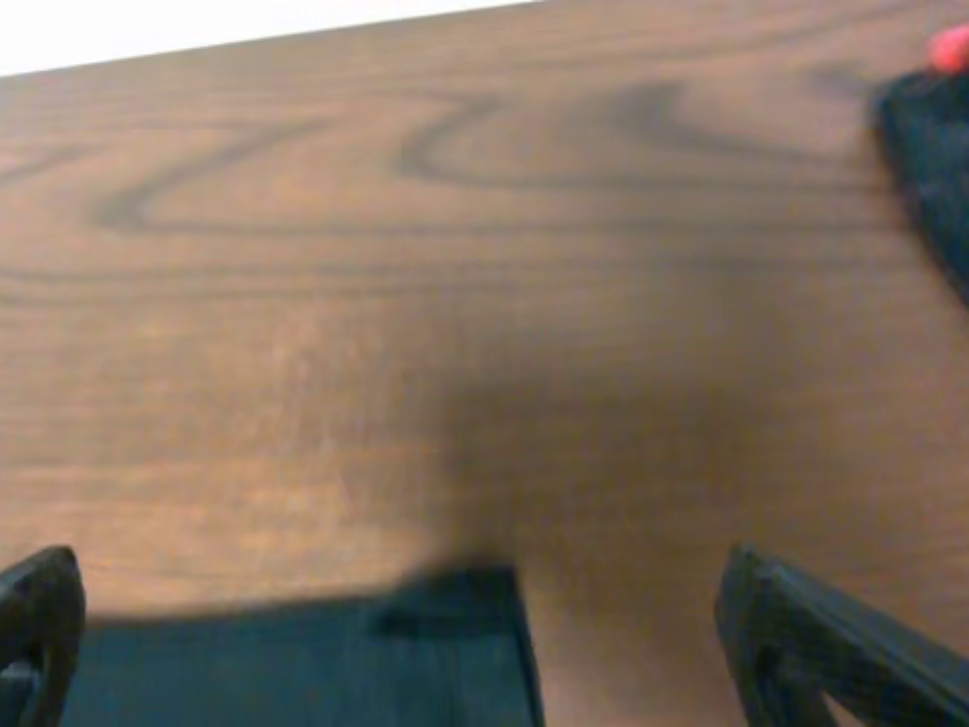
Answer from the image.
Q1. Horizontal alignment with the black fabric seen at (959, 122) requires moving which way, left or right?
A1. right

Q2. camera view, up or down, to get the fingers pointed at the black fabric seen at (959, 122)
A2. up

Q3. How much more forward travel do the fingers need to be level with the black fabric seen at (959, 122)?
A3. 15.9 cm

